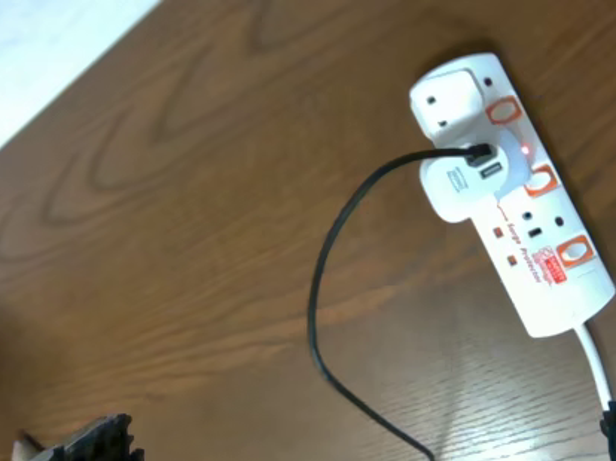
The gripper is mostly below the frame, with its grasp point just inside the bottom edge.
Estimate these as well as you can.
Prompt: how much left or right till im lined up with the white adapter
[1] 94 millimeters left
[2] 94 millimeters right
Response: [2] 94 millimeters right

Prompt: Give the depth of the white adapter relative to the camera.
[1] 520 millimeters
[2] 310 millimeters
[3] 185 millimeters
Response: [2] 310 millimeters

